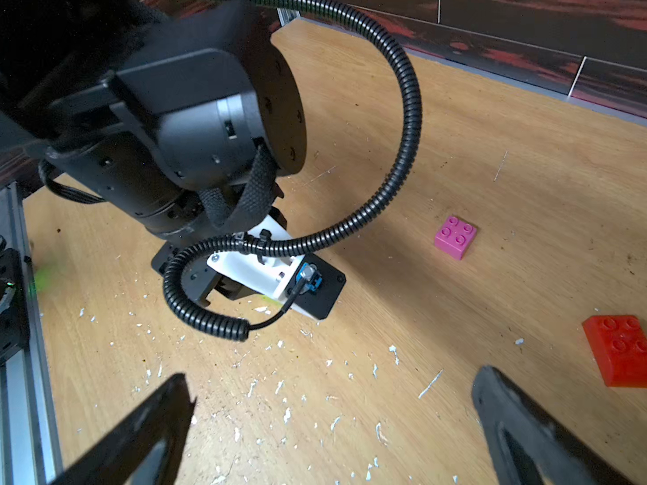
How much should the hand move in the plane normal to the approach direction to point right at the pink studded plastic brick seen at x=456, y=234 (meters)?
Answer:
Right by 0.136 meters / down by 0.069 meters.
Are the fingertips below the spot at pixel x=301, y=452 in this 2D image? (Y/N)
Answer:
N.
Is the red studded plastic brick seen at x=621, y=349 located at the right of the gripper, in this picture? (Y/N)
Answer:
Y
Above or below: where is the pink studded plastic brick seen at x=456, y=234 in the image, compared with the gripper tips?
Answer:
Above.
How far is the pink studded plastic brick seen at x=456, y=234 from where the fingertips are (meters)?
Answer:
0.262 meters.
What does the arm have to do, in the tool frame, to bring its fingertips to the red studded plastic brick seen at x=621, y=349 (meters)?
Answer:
Right by 0.228 meters / down by 0.100 meters / forward by 0.102 meters.
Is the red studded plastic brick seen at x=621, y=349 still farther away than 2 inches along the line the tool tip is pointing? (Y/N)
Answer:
Y
